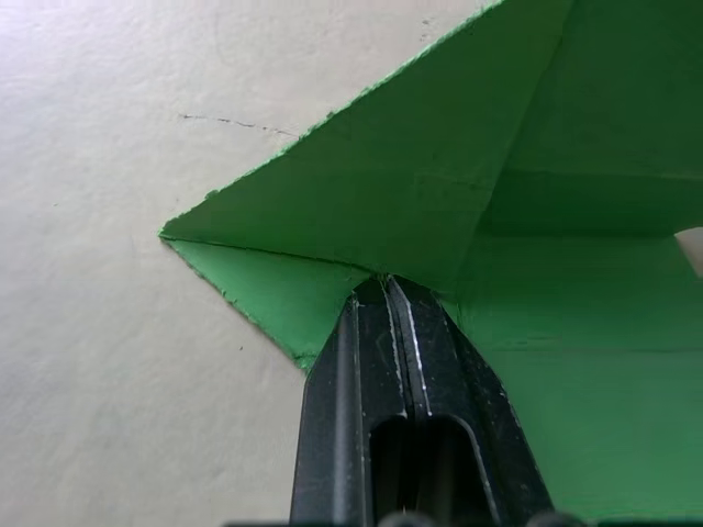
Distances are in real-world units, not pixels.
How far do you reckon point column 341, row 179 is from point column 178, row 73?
around 8.1 cm
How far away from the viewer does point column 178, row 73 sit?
around 12.9 cm
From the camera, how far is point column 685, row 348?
around 10.5 cm
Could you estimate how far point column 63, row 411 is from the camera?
around 8.2 cm
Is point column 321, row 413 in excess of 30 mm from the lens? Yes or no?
yes
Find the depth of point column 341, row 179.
around 8.1 cm
